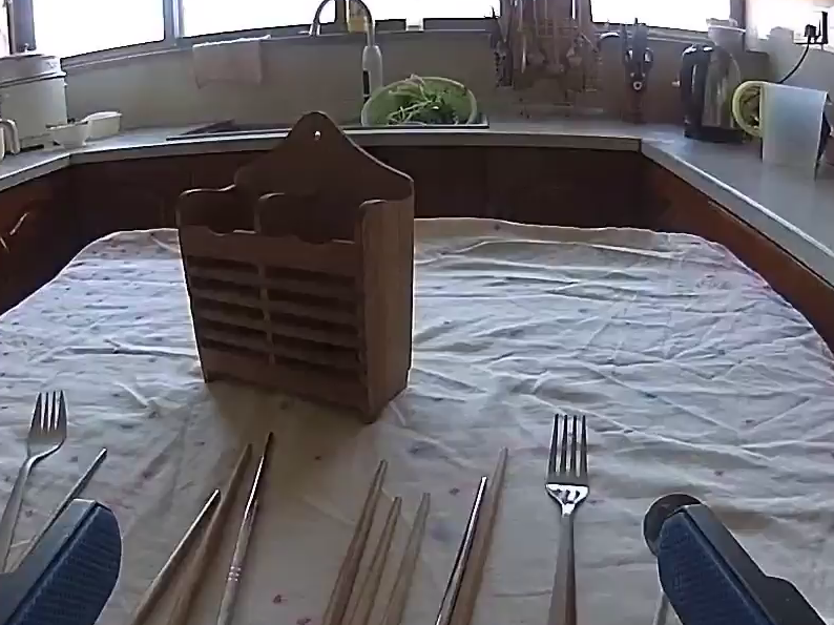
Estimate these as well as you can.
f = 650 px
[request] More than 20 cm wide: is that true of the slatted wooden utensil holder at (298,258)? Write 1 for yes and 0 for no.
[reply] 0
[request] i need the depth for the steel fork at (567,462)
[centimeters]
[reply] Approx. 35.3 cm
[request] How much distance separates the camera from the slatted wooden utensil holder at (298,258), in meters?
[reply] Approx. 0.387 m
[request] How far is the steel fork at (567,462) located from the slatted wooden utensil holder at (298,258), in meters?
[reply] Approx. 0.199 m
